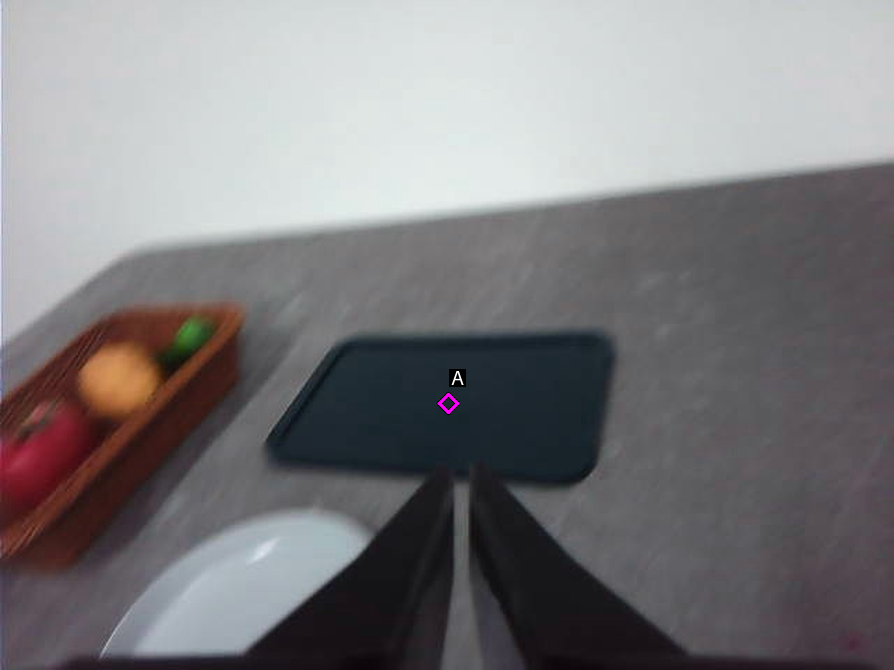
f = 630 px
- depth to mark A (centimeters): 49.8
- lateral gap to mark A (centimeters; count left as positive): 0.7
